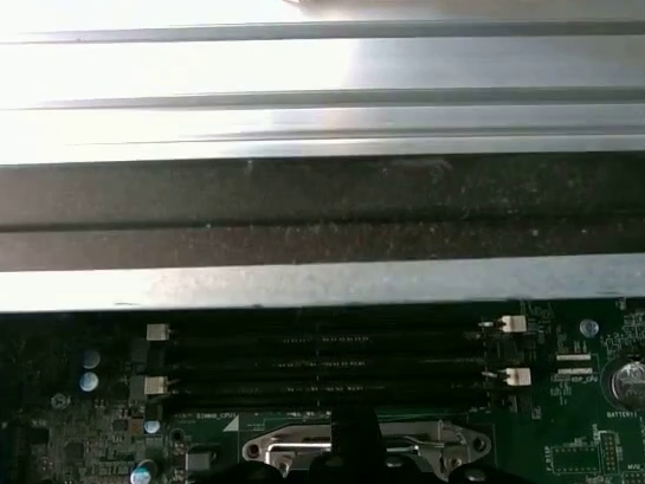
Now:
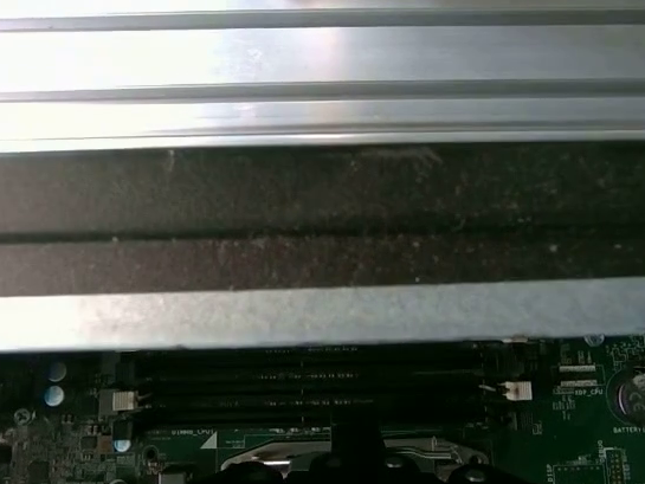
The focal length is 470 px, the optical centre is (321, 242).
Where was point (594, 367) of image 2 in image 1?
[589, 356]
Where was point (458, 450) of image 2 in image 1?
[463, 432]
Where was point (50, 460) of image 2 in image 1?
[84, 442]
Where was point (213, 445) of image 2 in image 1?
[235, 428]
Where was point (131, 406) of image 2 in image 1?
[162, 390]
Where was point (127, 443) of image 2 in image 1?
[157, 424]
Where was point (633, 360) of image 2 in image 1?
[626, 349]
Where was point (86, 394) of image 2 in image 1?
[118, 381]
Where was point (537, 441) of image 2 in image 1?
[536, 425]
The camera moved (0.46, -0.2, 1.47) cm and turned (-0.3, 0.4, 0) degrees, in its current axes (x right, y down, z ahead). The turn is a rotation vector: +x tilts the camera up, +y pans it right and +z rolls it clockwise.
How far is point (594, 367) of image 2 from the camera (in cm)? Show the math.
Same point in image 1: (589, 356)
Lens distortion: small
Corrected for the turn = (589, 356) rotated by (0.3, -0.4, 0) degrees = (584, 353)
Disparity in y = 353 - 367 = -14 px
Pixels from centre = 353 - 242 = 111 px
Depth = (focal length · move down - pixels from centre · move ahead) / disparity = (470 · (-0.2) - 111 · 1.47) / (-14) = (-94 - 163.17) / (-14) = -257.17 / (-14) = 18.4 cm
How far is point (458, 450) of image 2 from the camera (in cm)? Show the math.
Same point in image 1: (463, 432)
Lens distortion: small
Corrected for the turn = (463, 432) rotated by (0.3, -0.4, 0) degrees = (459, 429)
Disparity in y = 429 - 450 = -21 px
Pixels from centre = 429 - 242 = 187 px
Depth = (focal length · move down - pixels from centre · move ahead) / disparity = (470 · (-0.2) - 187 · 1.47) / (-21) = (-94 - 274.89) / (-21) = -368.89 / (-21) = 17.6 cm
